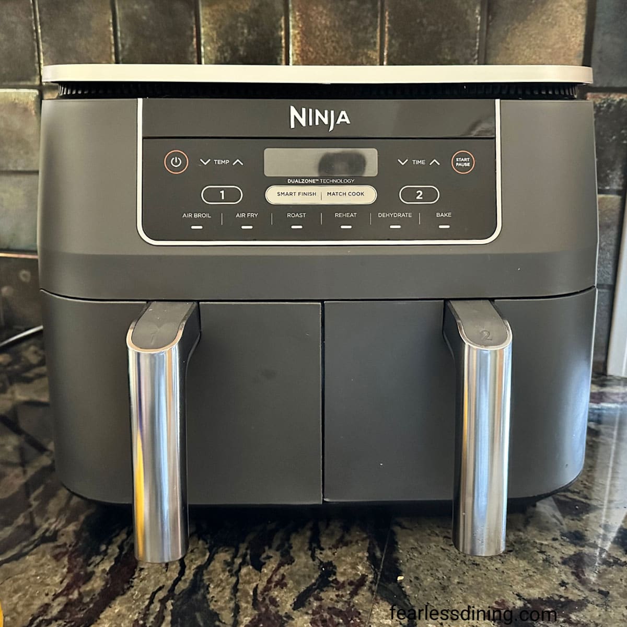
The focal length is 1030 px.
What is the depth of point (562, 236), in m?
0.702
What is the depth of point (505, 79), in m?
0.693
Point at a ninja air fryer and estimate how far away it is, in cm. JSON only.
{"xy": [316, 287], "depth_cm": 70.3}
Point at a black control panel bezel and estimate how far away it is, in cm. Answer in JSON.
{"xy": [317, 216], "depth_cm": 70.0}
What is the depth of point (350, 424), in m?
0.729
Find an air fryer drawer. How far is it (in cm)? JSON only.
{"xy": [221, 401], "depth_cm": 72.4}
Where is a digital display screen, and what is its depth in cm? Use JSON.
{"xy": [320, 162], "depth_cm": 70.2}
